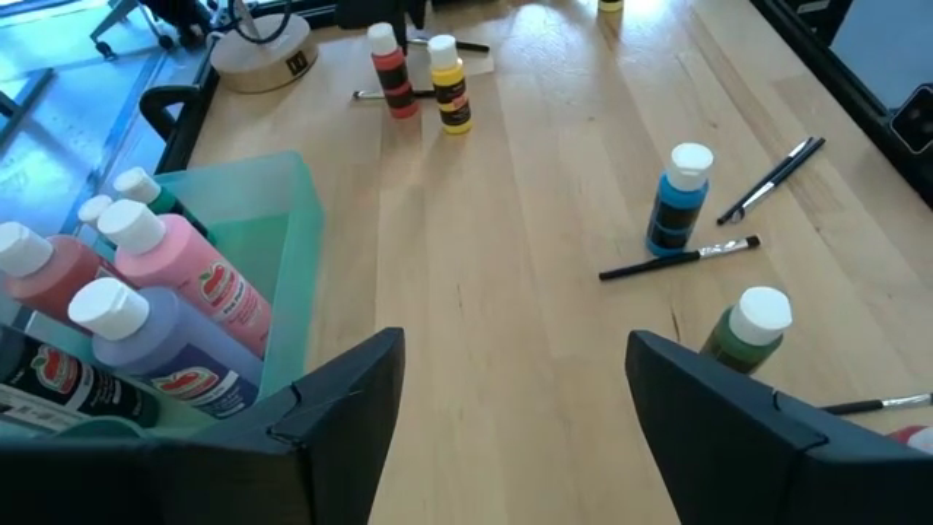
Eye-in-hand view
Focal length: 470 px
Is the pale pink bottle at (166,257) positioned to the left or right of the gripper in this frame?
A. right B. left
B. left
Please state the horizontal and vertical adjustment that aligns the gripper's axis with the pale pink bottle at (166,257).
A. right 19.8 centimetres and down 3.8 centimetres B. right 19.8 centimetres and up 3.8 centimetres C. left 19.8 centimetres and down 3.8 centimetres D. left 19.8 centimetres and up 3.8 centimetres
C. left 19.8 centimetres and down 3.8 centimetres
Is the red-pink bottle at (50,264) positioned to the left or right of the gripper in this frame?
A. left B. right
A. left
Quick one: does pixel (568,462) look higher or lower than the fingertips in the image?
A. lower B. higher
A. lower
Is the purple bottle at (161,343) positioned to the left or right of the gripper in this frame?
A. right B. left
B. left
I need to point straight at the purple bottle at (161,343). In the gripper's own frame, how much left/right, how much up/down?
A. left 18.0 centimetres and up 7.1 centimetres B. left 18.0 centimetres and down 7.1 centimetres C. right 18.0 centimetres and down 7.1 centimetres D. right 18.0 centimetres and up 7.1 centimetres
B. left 18.0 centimetres and down 7.1 centimetres
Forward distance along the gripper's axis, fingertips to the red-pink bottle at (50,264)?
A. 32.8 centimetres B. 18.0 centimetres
B. 18.0 centimetres
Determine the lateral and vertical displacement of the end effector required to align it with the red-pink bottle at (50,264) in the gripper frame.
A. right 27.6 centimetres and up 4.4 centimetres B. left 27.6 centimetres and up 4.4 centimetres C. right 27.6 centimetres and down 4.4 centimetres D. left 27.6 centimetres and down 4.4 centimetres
D. left 27.6 centimetres and down 4.4 centimetres
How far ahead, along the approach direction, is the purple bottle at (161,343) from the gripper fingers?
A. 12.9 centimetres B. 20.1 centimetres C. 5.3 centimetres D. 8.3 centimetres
A. 12.9 centimetres
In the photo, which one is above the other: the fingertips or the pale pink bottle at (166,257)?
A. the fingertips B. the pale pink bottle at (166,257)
B. the pale pink bottle at (166,257)
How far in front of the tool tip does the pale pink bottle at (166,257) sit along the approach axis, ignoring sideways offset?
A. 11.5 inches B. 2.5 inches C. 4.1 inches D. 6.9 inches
D. 6.9 inches
